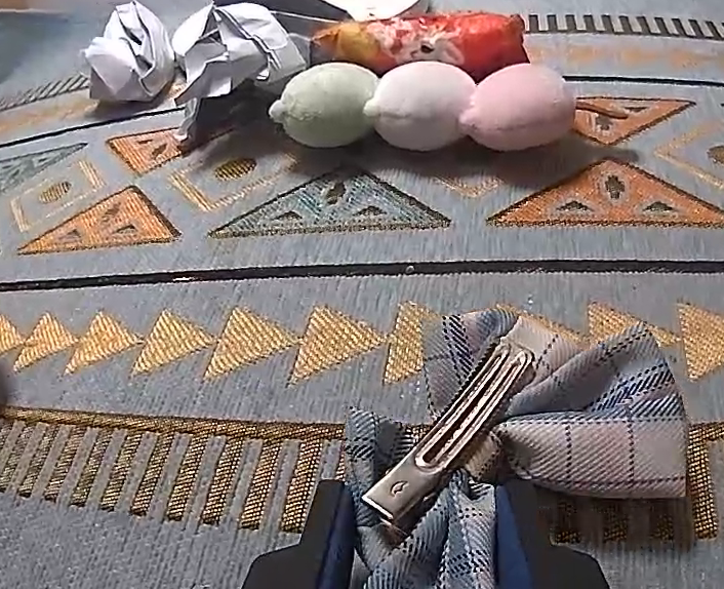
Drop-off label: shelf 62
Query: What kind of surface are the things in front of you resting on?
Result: They are on a grey-blue woven fabric with gold, orange and teal geometric patterns.
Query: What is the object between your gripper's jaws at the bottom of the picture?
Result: A plaid bow hair clip
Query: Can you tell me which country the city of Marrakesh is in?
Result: Morocco
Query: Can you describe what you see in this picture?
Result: A plaid bow with a metal clip is between my gripper's jaws, with crumpled white paper, a green, white and pink plush and a red packet farther back on a patterned fabric.
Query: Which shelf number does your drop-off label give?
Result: Shelf 62
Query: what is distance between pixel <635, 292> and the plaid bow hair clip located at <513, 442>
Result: Approximately 7.4 centimeters
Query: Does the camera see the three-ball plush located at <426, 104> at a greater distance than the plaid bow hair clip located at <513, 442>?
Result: Yes
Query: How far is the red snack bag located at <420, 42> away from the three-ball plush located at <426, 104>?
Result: Approximately 3.8 centimeters
